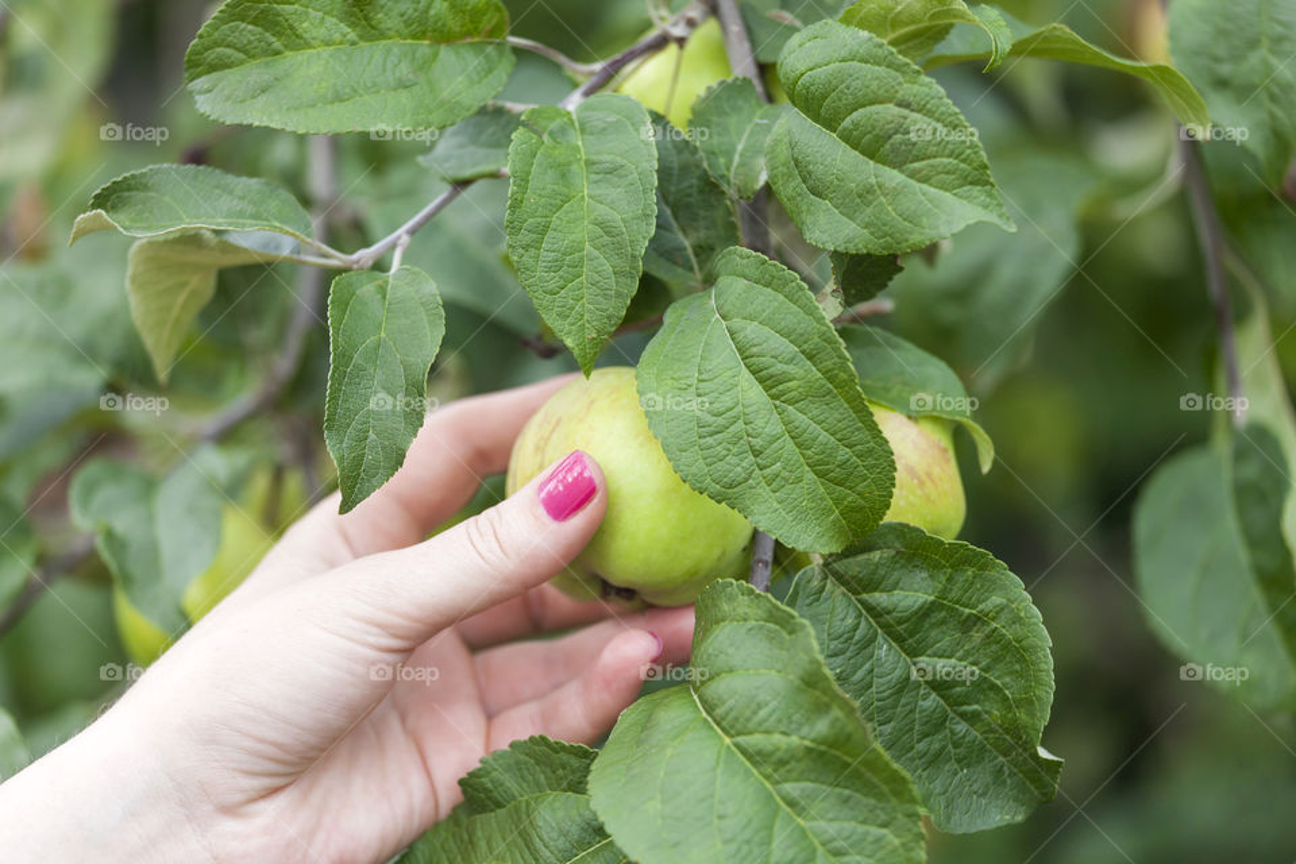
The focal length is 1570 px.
Q: Estimate how far from the lens the green leaf at 941,668 is.
A: Roughly 14.1 in
Q: How long is the green apple at 639,500 in reality?
A: Roughly 2.3 in
Q: Estimate the distance that separates the green leaf at 941,668 and the green apple at 639,500.
A: Roughly 3.1 in
Q: Could you tell me whether the green leaf at 941,668 would fit into a gap 5 in wide? True or false?
A: True
